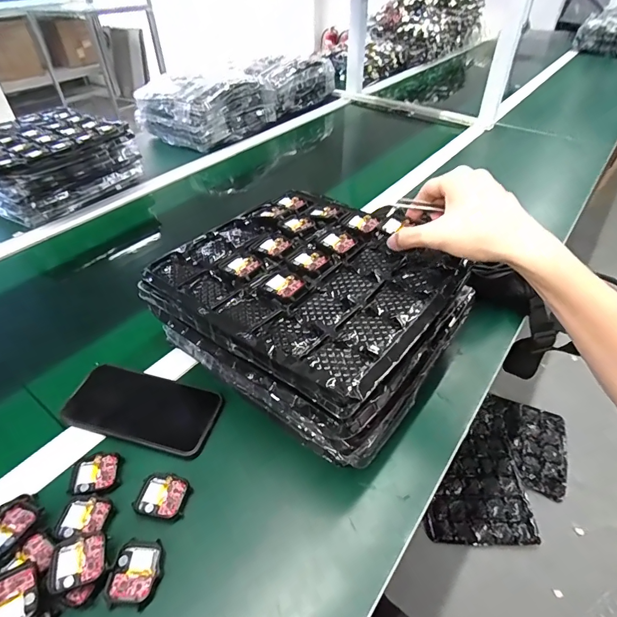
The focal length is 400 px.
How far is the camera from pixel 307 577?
331mm

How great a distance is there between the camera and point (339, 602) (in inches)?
12.58

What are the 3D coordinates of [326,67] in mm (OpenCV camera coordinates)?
(55, -752, 1237)

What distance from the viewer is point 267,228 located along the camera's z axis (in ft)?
1.665

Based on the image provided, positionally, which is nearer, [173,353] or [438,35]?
[173,353]

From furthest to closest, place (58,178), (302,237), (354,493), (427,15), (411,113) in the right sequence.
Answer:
(427,15) → (411,113) → (58,178) → (302,237) → (354,493)

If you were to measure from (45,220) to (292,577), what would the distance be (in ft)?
2.437

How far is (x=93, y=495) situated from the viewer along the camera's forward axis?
0.371 metres

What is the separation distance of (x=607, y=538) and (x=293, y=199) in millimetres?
1125

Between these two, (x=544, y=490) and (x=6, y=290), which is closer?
(x=6, y=290)

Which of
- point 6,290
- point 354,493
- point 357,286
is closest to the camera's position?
point 354,493

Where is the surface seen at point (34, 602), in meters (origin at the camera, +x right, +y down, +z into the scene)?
(-0.209, 0.225, 0.305)

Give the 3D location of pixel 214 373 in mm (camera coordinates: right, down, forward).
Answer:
(-110, 76, 465)

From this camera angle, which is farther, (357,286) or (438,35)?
(438,35)

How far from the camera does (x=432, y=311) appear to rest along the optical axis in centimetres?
37.0

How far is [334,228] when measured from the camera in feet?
1.615

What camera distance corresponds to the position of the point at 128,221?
2.948 ft

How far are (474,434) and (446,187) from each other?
0.975 metres

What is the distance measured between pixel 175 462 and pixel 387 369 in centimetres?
23.1

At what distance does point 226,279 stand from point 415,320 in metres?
0.203

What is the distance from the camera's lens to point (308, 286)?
413 mm

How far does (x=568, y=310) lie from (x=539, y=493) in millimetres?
948

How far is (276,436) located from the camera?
0.418m
